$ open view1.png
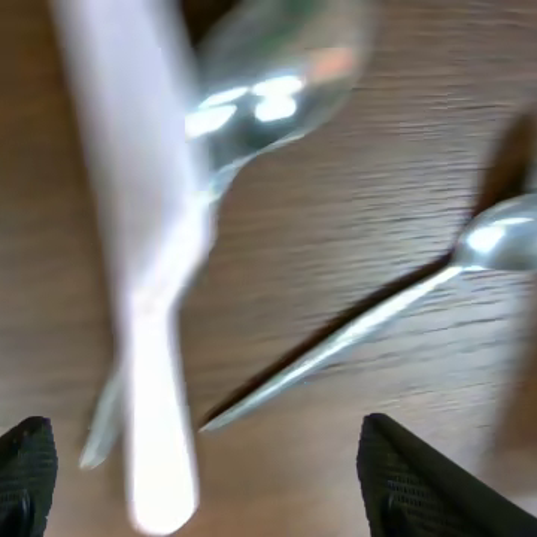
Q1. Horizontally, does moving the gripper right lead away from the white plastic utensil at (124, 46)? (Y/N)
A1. Y

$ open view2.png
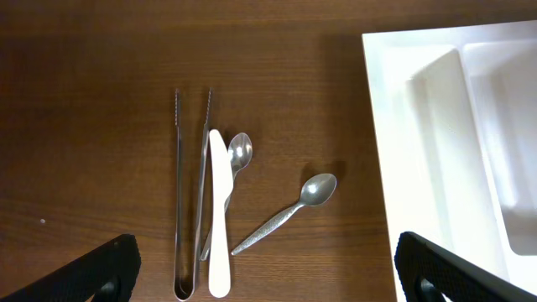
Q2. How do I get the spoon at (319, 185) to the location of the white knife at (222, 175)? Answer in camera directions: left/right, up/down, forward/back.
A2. 10.3 centimetres to the left, then 0.9 centimetres up, then 2.2 centimetres forward

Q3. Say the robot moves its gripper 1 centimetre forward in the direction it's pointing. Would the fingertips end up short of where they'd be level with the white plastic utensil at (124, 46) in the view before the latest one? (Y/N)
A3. Y

